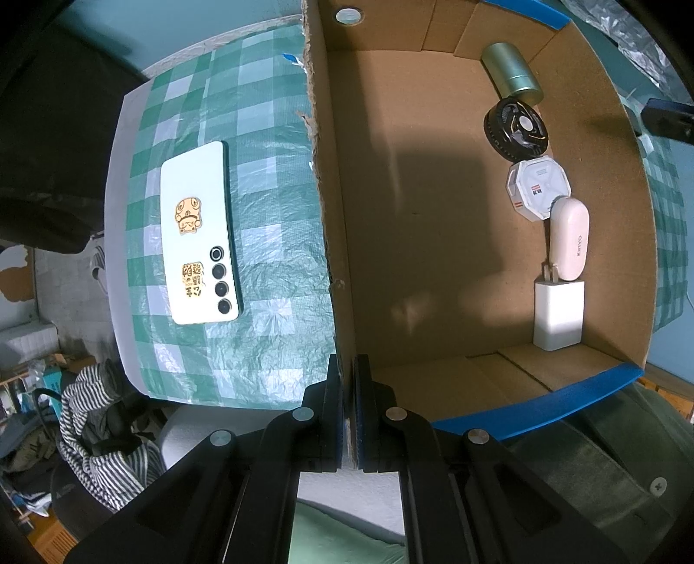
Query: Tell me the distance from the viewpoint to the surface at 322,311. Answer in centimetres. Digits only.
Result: 21.1
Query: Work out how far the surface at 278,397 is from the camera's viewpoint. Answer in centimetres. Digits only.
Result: 22.1
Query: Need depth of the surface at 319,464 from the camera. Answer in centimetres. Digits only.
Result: 6.6
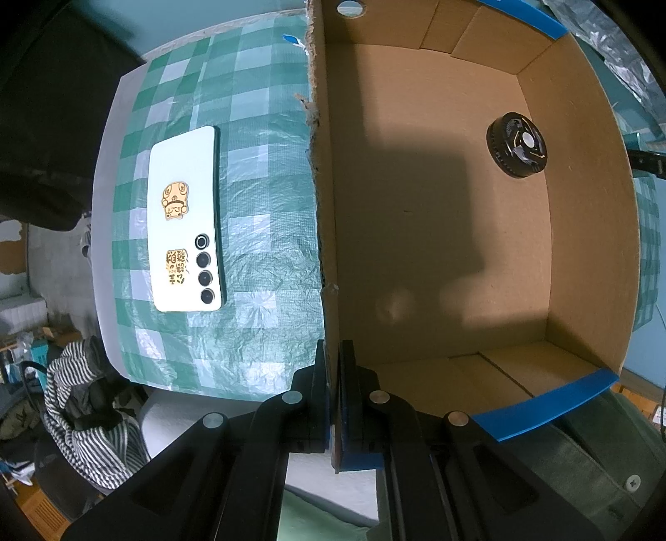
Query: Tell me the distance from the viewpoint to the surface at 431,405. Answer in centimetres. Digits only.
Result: 13.7
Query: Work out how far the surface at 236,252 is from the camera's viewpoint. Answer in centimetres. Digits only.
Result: 19.3
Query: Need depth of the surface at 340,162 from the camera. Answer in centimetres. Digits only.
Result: 18.1
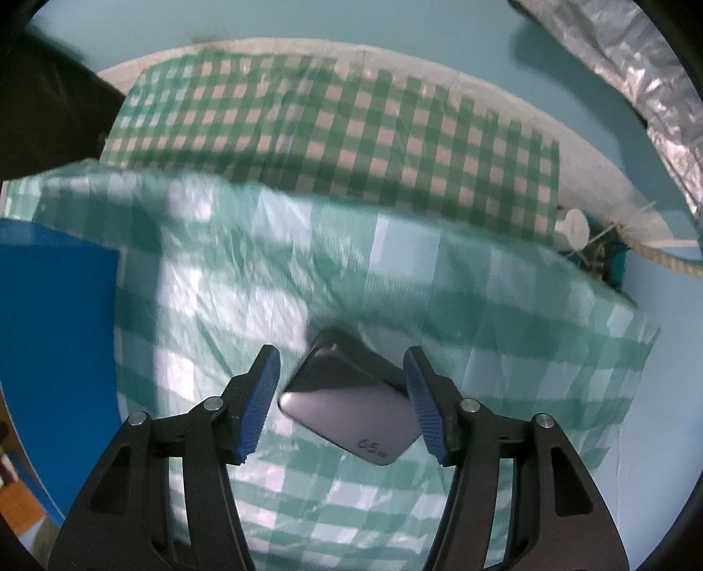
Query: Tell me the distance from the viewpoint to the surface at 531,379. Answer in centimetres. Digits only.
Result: 14.1
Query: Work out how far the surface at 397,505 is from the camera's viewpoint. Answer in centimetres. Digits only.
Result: 15.1
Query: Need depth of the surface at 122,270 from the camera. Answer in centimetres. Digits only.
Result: 14.8
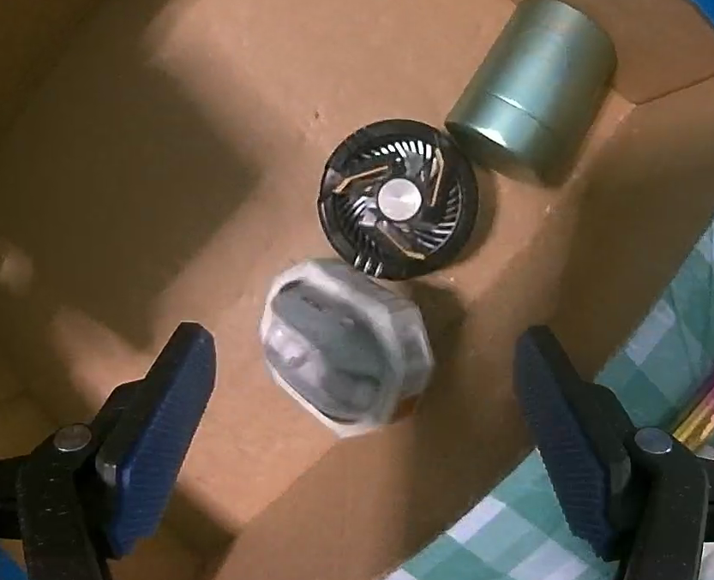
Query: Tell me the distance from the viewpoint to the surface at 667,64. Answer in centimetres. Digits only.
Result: 15.3
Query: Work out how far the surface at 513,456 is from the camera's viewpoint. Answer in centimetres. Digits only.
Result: 11.2
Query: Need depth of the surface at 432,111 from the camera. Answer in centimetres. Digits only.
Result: 20.7
